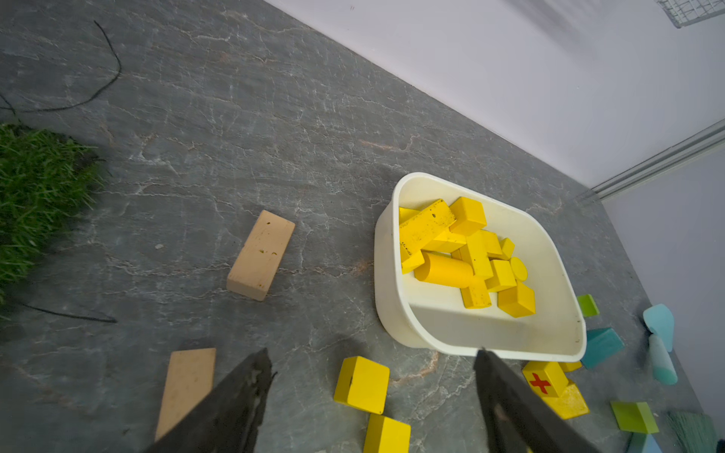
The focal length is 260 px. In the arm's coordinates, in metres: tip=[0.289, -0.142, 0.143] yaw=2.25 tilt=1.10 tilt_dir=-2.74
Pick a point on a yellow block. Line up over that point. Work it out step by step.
Yellow block: at (389, 433)
Where the gripper would land: (286, 381)
Gap right in the picture ≈ 0.074 m
Gap up in the picture ≈ -0.030 m
Picture right, in the arm's axes = (cos(yaw), sin(yaw)) = (cos(2.25), sin(2.25)) = (-0.628, 0.778)
Picture up, in the arm's axes = (-sin(yaw), cos(yaw)) = (-0.778, -0.628)
Move = gap right · picture right + gap up · picture up = 0.074 · (-0.628, 0.778) + (-0.030) · (-0.778, -0.628) = (-0.023, 0.076) m
Goal = tip + move = (0.289, -0.142) + (-0.023, 0.076) = (0.266, -0.066) m
Distance to move = √((-0.023)² + 0.076²) = 0.079 m
Lined up before the move (within 0.02 m)? 0.079 ≥ 0.02, so no
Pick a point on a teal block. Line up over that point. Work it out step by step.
Teal block: at (605, 343)
Where the gripper would land: (286, 381)
Gap right in the picture ≈ 0.421 m
Gap up in the picture ≈ 0.046 m
Picture right, in the arm's axes = (cos(yaw), sin(yaw)) = (cos(2.25), sin(2.25)) = (-0.628, 0.778)
Picture up, in the arm's axes = (-sin(yaw), cos(yaw)) = (-0.778, -0.628)
Move = gap right · picture right + gap up · picture up = 0.421 · (-0.628, 0.778) + 0.046 · (-0.778, -0.628) = (-0.300, 0.299) m
Goal = tip + move = (0.289, -0.142) + (-0.300, 0.299) = (-0.011, 0.157) m
Distance to move = √((-0.300)² + 0.299²) = 0.424 m
Lined up before the move (within 0.02 m)? 0.424 ≥ 0.02, so no
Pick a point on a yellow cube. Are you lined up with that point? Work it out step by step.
Yellow cube: at (517, 301)
Where the gripper would land: (286, 381)
Gap right in the picture ≈ 0.250 m
Gap up in the picture ≈ 0.079 m
Picture right, in the arm's axes = (cos(yaw), sin(yaw)) = (cos(2.25), sin(2.25)) = (-0.628, 0.778)
Picture up, in the arm's axes = (-sin(yaw), cos(yaw)) = (-0.778, -0.628)
Move = gap right · picture right + gap up · picture up = 0.250 · (-0.628, 0.778) + 0.079 · (-0.778, -0.628) = (-0.218, 0.145) m
Goal = tip + move = (0.289, -0.142) + (-0.218, 0.145) = (0.071, 0.003) m
Distance to move = √((-0.218)² + 0.145²) = 0.262 m
Lined up (within 0.02 m)? 0.262 ≥ 0.02, so no
